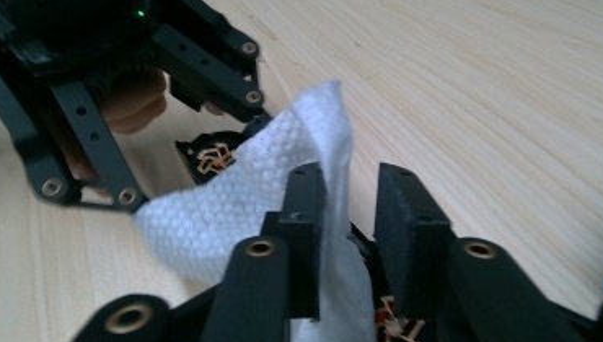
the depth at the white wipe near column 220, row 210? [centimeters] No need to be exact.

11

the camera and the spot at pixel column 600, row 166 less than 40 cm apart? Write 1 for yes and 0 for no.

1

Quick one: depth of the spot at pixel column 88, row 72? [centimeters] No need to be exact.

13

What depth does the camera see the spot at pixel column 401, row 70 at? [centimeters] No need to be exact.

28

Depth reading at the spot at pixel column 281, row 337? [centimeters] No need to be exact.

5

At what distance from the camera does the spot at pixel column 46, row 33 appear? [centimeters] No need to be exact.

12

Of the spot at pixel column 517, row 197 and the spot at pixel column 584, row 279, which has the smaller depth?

spot at pixel column 584, row 279

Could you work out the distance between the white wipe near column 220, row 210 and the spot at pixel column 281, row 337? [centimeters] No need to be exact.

6

